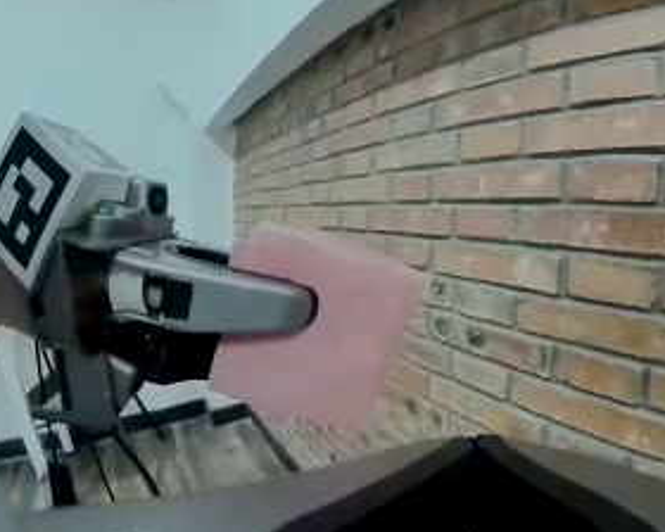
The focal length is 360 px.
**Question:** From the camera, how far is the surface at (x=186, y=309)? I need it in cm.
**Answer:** 19.4 centimeters

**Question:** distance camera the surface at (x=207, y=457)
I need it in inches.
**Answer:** 65.2 inches

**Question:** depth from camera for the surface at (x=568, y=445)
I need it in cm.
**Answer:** 36.9 centimeters

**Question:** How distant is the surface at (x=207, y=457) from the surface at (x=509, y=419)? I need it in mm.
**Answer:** 1612 millimeters

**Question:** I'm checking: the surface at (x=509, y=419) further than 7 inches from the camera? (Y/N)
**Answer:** Y

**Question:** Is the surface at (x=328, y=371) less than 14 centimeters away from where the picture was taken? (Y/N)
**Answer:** N

